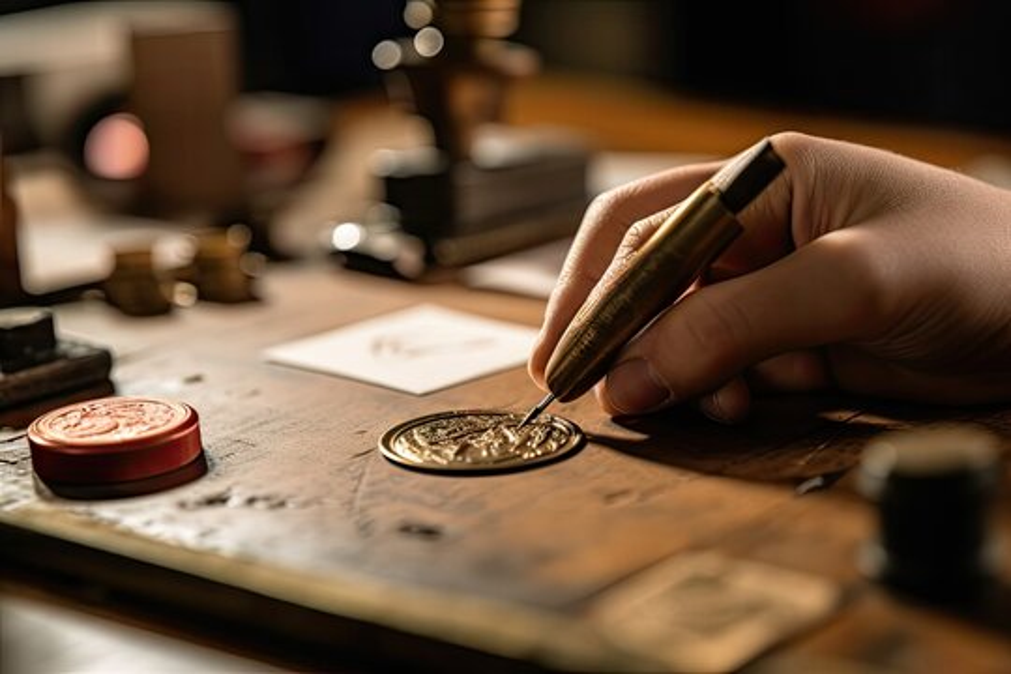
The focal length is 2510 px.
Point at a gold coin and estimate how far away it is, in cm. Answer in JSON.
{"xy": [478, 440], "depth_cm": 63.4}
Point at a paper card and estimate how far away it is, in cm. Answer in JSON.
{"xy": [412, 349], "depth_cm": 73.5}
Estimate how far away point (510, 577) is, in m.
0.55
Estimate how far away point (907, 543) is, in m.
0.53
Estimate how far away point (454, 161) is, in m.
0.89
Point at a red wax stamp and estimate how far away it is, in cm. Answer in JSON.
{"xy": [115, 440], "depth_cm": 61.8}
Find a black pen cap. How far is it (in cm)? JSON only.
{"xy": [747, 175], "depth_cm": 60.8}
